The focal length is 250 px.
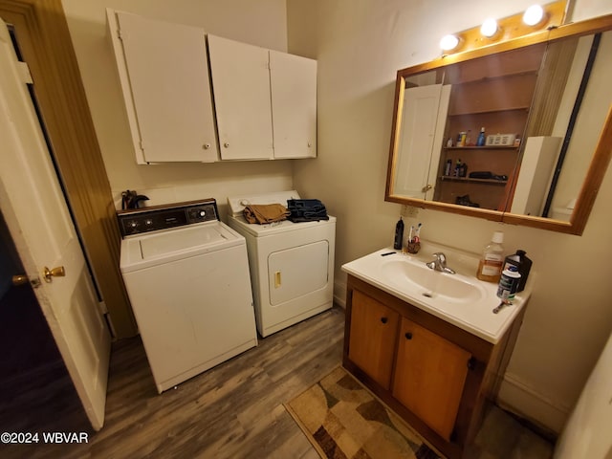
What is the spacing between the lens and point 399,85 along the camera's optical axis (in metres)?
1.53

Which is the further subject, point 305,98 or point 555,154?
point 305,98

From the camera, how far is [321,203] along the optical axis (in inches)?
86.0

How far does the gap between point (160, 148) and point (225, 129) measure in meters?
0.46

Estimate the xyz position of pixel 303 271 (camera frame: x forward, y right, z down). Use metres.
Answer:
(2.06, -0.02, 0.35)

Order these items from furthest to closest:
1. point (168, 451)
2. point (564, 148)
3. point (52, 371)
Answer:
point (52, 371) > point (168, 451) > point (564, 148)

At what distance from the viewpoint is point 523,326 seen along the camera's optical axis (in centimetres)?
133

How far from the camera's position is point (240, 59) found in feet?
5.73

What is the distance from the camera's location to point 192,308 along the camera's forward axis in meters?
1.55

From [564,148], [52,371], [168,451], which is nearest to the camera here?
[564,148]

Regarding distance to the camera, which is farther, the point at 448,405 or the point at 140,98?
the point at 140,98

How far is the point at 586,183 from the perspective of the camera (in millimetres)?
1001

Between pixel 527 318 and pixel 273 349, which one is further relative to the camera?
pixel 273 349

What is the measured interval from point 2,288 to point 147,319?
2611 mm

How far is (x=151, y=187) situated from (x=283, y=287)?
1.30 meters

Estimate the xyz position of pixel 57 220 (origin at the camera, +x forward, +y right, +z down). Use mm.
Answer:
(1410, -1428, -52)

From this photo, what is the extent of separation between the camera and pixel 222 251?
1.58 metres

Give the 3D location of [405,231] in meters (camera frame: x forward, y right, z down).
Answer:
(1.74, 0.71, 0.02)

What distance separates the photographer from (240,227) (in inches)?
76.4

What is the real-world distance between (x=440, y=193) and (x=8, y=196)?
1.99 m

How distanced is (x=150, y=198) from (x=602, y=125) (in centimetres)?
258

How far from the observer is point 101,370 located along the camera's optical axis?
62.8 inches

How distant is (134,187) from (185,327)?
1.13 meters
